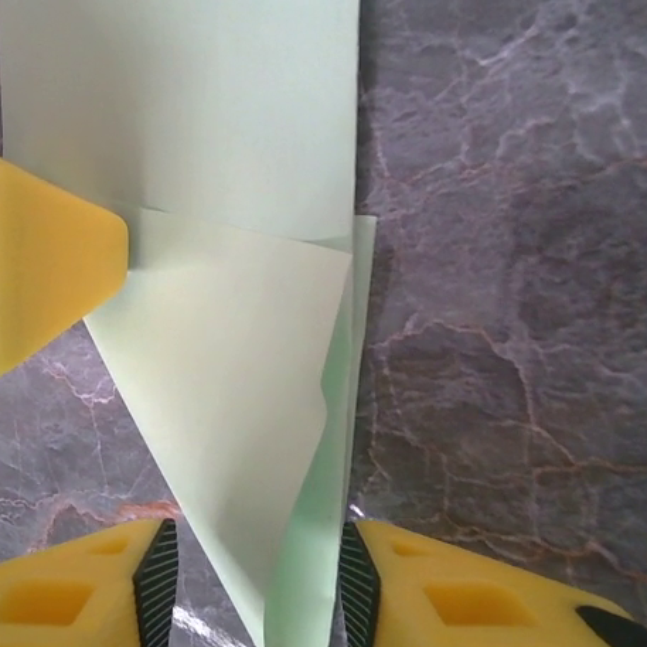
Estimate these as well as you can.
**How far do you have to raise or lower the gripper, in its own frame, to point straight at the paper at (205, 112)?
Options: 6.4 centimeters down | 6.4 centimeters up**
6.4 centimeters up

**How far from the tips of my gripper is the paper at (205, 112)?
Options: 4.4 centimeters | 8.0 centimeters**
8.0 centimeters

